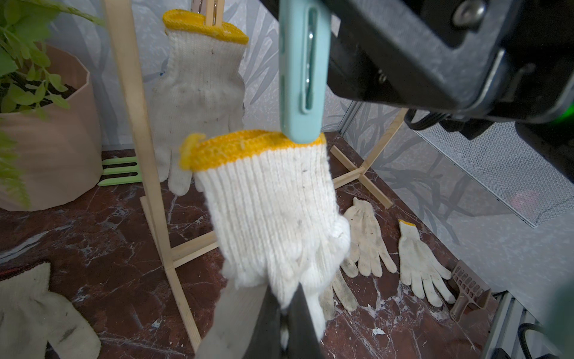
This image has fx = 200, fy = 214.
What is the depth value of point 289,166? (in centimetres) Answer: 8.4 cm
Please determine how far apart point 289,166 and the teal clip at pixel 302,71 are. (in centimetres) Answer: 3.4 cm
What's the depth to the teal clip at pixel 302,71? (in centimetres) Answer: 6.4 cm
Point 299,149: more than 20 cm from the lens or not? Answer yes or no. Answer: no
